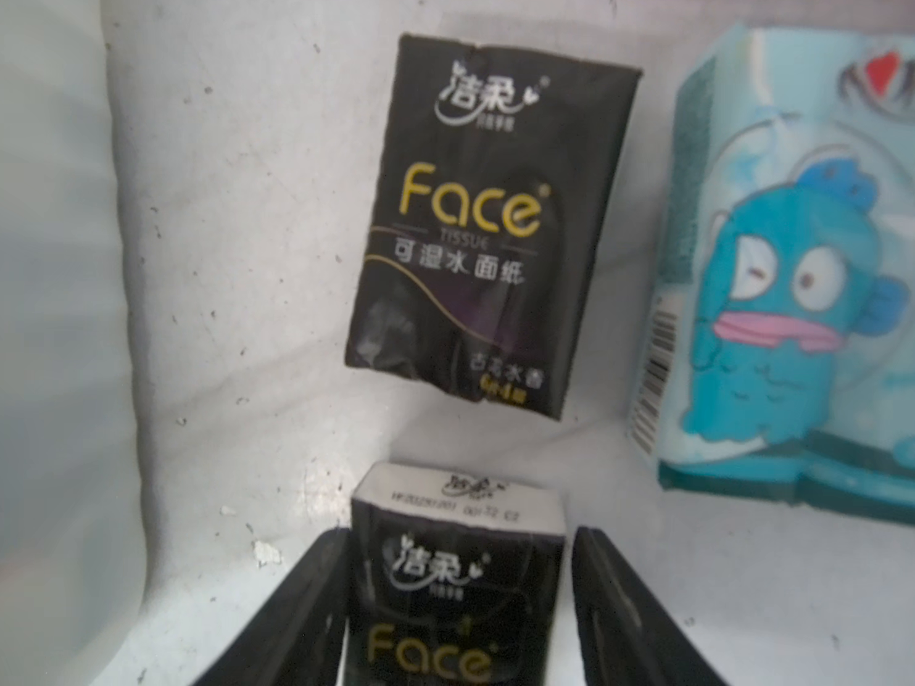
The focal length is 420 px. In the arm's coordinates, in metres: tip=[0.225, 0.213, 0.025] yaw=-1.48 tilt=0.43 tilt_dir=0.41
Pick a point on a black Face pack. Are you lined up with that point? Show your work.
Black Face pack: pixel (457, 586)
Going straight down, the gripper lands at: (467, 552)
Offset right in the picture ≈ -0.001 m
Offset up in the picture ≈ 0.000 m
Picture right, in the arm's axes = (cos(yaw), sin(yaw)) = (cos(-1.48), sin(-1.48)) = (0.091, -0.996)
Picture up, in the arm's axes = (-sin(yaw), cos(yaw)) = (0.996, 0.091)
Move = offset right * picture right + offset up * picture up = -0.001 * (0.091, -0.996) + 0.000 * (0.996, 0.091) = (0.000, 0.001) m
New position = tip + move = (0.225, 0.213) + (0.000, 0.001) = (0.225, 0.214) m
Distance to move = sqrt(0.000^2 + 0.001^2) = 0.001 m
Lined up (within 0.02 m)? 0.001 < 0.02, so yes
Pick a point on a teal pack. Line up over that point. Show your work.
Teal pack: pixel (835, 279)
Going straight down, the gripper lands at: (467, 552)
Offset right in the picture ≈ 0.059 m
Offset up in the picture ≈ 0.058 m
Picture right, in the arm's axes = (cos(yaw), sin(yaw)) = (cos(-1.48), sin(-1.48)) = (0.091, -0.996)
Picture up, in the arm's axes = (-sin(yaw), cos(yaw)) = (0.996, 0.091)
Move = offset right * picture right + offset up * picture up = 0.059 * (0.091, -0.996) + 0.058 * (0.996, 0.091) = (0.063, -0.053) m
New position = tip + move = (0.225, 0.213) + (0.063, -0.053) = (0.288, 0.160) m
Distance to move = sqrt(0.063^2 + (-0.053)^2) = 0.082 m
Lined up before the move (within 0.02 m)? 0.082 >= 0.02, so no
